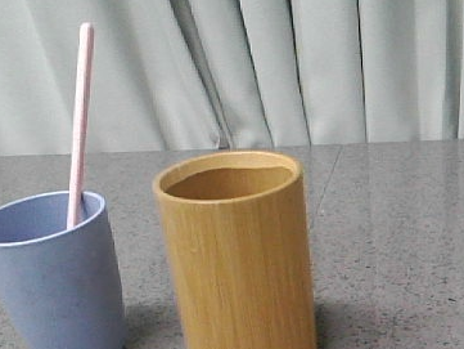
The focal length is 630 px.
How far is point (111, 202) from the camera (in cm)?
68.7
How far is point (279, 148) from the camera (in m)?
0.796
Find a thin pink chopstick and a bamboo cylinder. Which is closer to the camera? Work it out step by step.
Thin pink chopstick: pixel (88, 34), depth ≈ 40.9 cm
Bamboo cylinder: pixel (233, 205), depth ≈ 32.0 cm
Comparison: 32.0 < 40.9
Closer: bamboo cylinder
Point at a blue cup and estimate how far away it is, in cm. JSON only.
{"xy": [53, 274], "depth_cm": 36.6}
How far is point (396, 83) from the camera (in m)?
0.744
